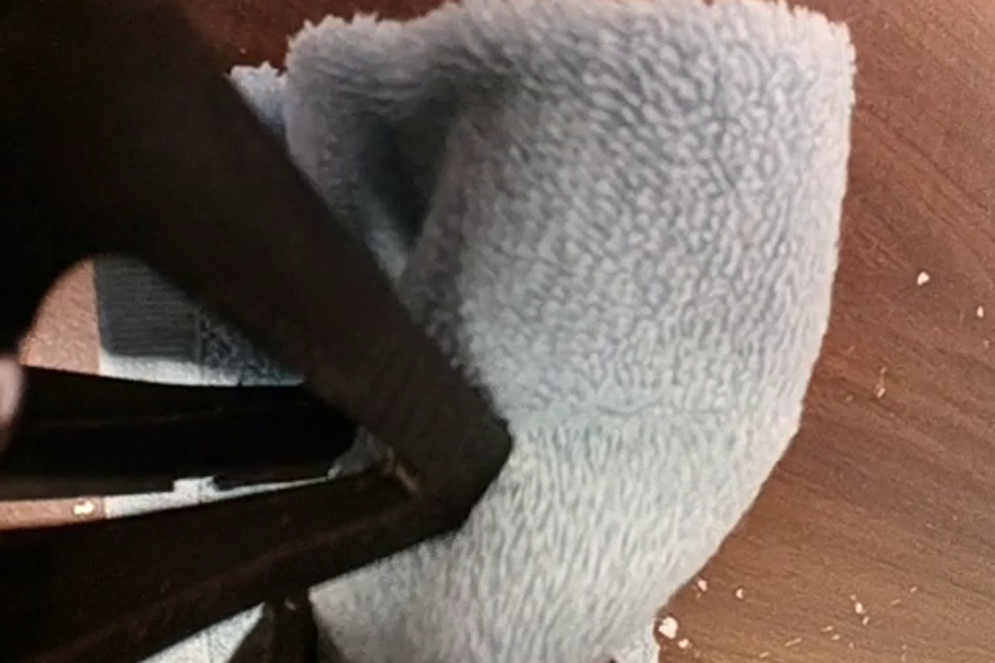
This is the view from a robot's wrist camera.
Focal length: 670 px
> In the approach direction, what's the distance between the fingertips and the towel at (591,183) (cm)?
approximately 1.0 cm
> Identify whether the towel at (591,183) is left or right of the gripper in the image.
right
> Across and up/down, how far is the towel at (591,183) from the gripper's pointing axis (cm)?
right by 1.9 cm and up by 6.6 cm
